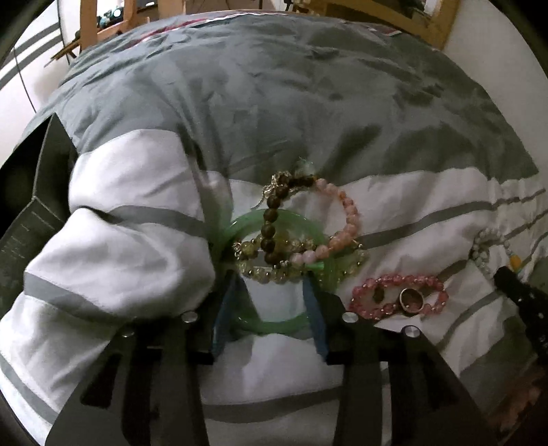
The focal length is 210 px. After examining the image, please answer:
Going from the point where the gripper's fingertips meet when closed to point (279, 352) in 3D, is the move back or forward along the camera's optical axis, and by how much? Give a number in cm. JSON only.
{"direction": "back", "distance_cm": 4.6}

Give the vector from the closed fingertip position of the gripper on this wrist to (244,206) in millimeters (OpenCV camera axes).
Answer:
(-17, -49, 0)

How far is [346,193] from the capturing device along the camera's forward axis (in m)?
0.14

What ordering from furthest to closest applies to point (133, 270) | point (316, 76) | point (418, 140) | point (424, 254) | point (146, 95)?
point (316, 76) → point (418, 140) → point (424, 254) → point (146, 95) → point (133, 270)

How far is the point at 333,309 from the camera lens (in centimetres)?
8.1

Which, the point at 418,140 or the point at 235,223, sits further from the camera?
the point at 418,140

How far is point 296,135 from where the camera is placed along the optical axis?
6.07 inches

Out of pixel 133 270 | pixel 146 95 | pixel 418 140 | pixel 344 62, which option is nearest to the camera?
pixel 133 270

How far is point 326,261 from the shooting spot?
4.58 inches

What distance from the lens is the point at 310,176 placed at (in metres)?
0.14

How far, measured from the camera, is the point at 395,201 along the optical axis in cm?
13.6

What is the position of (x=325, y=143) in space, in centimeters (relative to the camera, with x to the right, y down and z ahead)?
(4.3, -6.8, 15.5)

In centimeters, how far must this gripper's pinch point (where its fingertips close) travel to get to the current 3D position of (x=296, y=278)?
2.1

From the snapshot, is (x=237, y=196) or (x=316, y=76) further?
(x=316, y=76)

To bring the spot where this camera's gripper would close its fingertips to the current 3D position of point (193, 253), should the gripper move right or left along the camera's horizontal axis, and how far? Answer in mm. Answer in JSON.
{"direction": "left", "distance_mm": 32}

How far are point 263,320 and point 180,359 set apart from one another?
2.30 inches

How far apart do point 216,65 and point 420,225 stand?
0.744ft

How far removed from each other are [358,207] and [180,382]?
13.8 cm

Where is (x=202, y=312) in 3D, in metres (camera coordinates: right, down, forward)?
(-0.028, 0.034, 0.078)

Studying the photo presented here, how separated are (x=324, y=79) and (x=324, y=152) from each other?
150 mm

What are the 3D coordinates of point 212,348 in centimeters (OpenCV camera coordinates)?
(-2.0, 4.0, 6.1)

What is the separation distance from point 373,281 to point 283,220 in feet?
0.23

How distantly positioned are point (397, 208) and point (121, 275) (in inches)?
6.56

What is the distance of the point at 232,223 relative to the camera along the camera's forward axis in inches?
4.84

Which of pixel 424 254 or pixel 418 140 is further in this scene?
pixel 418 140

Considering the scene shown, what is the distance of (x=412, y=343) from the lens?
0.06 metres

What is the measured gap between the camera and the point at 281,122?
0.493 feet
